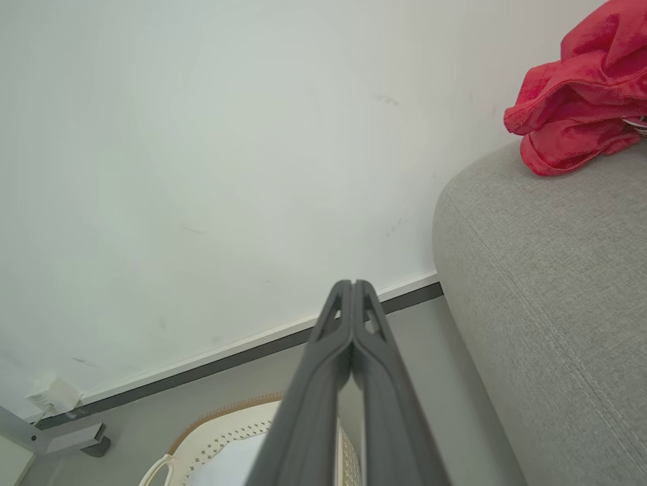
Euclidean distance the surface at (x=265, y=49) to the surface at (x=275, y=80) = 4.3 cm
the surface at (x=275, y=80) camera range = 53.2 cm
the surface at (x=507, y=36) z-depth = 48.6 cm
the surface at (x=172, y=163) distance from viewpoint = 60.0 cm
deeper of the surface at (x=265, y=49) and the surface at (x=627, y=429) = the surface at (x=265, y=49)
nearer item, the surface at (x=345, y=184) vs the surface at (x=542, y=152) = the surface at (x=542, y=152)
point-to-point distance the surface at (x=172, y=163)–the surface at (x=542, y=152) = 55.9 cm
